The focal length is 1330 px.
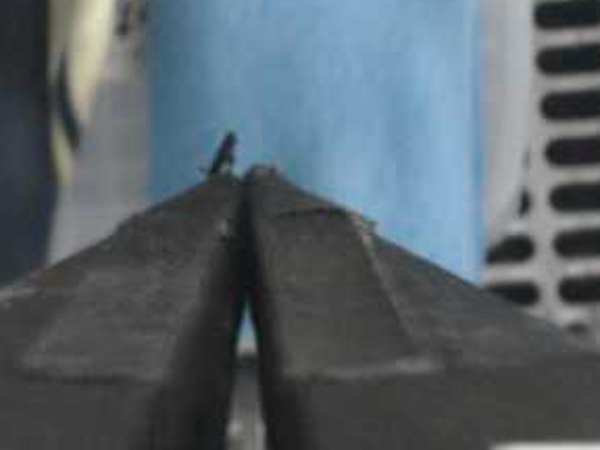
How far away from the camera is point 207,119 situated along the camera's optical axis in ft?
1.01

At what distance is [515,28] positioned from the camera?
1.099 ft

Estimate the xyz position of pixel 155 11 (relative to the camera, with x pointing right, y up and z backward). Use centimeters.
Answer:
(-3.5, 5.2, -31.9)

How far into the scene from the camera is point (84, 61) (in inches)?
12.26

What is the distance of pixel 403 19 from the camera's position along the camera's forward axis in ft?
1.01

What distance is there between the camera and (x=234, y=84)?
1.005ft

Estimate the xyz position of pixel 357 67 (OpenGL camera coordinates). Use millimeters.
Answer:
(13, 36, -307)

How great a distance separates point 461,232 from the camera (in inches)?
12.17

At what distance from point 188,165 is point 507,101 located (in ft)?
0.28

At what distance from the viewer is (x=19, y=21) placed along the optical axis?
0.32 meters

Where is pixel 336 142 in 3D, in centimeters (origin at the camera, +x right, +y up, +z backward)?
(0.8, 1.9, -30.4)

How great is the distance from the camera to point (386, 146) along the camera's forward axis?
306 millimetres

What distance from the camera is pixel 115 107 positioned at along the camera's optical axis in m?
0.34
